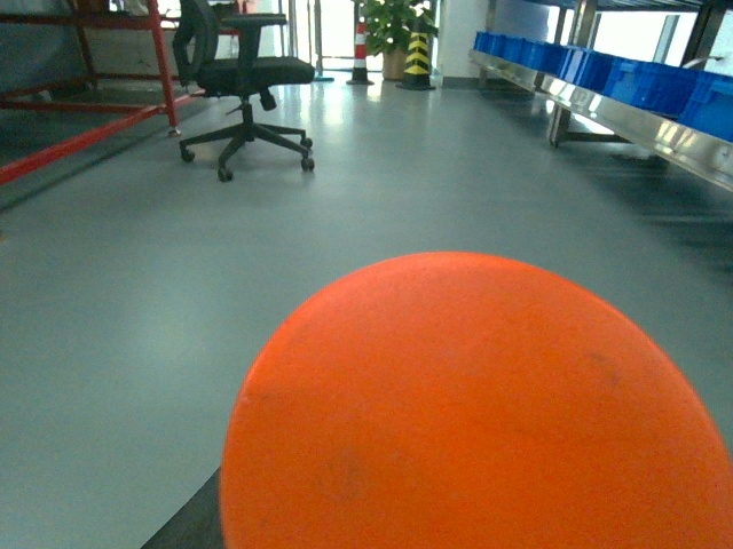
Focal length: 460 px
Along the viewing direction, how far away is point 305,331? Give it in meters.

0.090 m

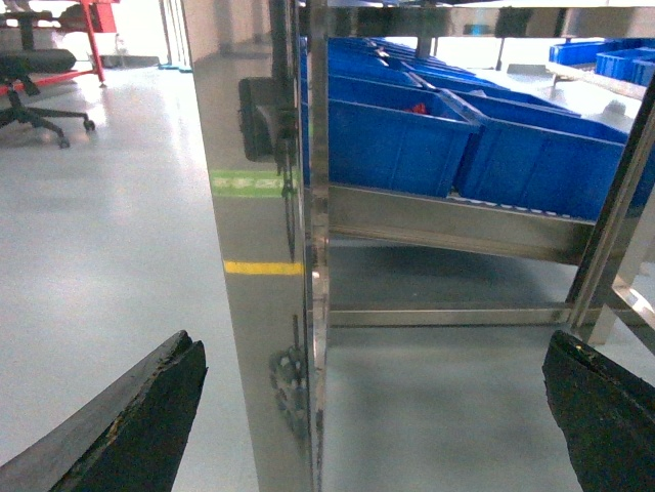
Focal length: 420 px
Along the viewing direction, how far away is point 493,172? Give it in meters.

0.866 m

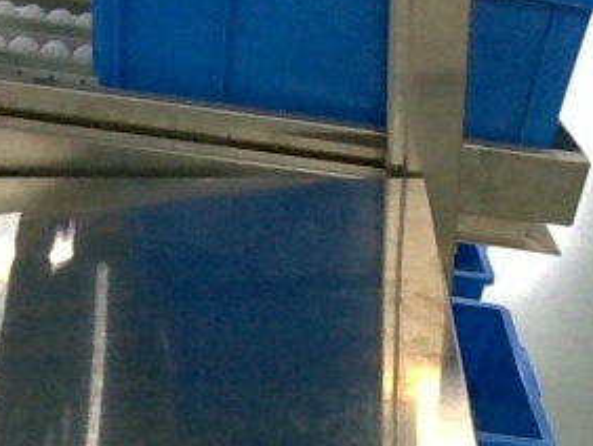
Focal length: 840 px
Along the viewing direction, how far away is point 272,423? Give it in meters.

0.441 m

